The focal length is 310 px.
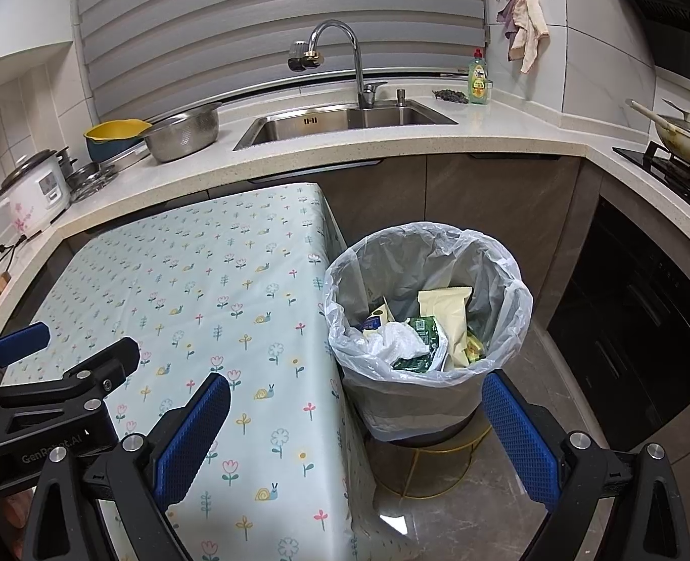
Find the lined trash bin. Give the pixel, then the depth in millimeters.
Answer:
(428,334), 401 millimeters

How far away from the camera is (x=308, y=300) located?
0.363 meters

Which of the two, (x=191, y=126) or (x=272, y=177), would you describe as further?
(x=191, y=126)

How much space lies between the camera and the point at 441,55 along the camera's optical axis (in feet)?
3.209

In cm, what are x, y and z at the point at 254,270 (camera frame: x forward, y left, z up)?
(42.1, 12.5, 1.4)

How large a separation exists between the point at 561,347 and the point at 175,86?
5.846ft

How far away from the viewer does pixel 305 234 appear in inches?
18.63

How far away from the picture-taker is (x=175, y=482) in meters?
0.064

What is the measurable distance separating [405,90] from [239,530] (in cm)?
128.9

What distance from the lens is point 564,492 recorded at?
4.7 cm

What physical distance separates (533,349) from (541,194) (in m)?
0.627

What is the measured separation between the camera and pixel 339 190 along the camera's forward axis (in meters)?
0.694

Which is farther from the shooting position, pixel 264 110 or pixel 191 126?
pixel 264 110

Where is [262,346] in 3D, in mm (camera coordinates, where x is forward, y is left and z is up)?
(320, 88, -69)

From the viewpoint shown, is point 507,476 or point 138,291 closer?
point 138,291

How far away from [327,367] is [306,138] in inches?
22.25

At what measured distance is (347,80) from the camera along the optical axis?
3.395 ft

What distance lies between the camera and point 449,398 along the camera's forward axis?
0.297 meters

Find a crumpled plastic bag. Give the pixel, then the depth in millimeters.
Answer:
[398,341], 395 millimeters

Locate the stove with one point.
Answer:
(673,171)
